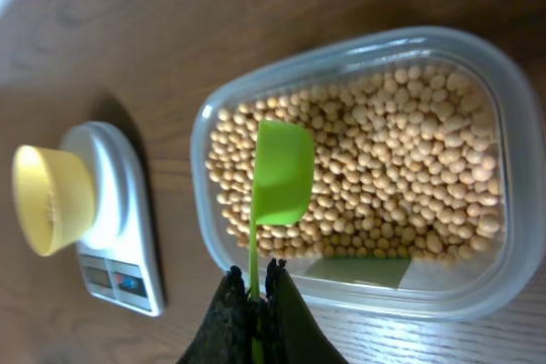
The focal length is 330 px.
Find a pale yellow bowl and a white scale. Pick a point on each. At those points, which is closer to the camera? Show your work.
Pale yellow bowl: pixel (51, 176), depth ~ 31.2 cm
White scale: pixel (115, 249), depth ~ 37.2 cm
Comparison: 31.2 < 37.2
Answer: pale yellow bowl
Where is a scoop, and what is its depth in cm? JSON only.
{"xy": [284, 157], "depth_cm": 12.5}
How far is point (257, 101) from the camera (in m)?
0.182
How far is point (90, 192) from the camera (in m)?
0.344
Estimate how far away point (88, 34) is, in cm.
39.8
